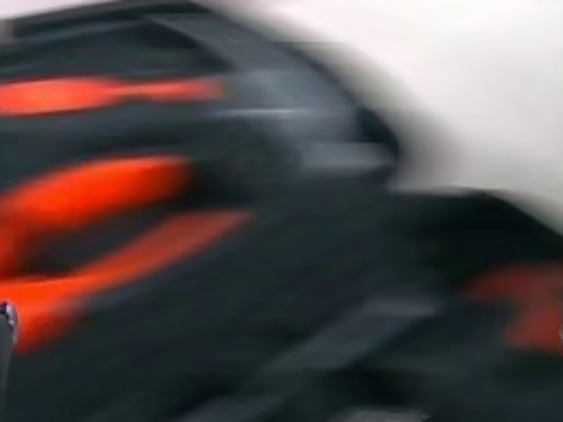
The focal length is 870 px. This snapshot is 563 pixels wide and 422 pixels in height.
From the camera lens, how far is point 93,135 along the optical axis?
0.868ft

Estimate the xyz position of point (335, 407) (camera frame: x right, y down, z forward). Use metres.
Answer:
(0.013, 0.049, 0.213)

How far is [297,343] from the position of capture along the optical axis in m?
0.224

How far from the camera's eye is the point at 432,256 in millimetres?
268

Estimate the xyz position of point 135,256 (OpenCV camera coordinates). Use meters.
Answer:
(-0.039, 0.012, 0.229)

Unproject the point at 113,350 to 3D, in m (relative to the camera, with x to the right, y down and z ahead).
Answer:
(-0.040, 0.033, 0.203)

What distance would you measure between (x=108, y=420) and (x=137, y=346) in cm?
2.2

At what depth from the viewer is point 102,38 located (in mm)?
319

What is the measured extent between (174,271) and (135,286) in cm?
1.2

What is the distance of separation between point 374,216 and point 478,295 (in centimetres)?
4.0

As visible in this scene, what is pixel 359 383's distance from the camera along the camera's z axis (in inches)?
8.67

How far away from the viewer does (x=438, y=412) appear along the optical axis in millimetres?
220

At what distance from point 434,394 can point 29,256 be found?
0.111m

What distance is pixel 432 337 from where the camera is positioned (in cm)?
23.9

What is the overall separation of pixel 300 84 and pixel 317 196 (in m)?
0.063

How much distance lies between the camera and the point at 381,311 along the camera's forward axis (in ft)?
0.795

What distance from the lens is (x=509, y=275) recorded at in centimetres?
26.5
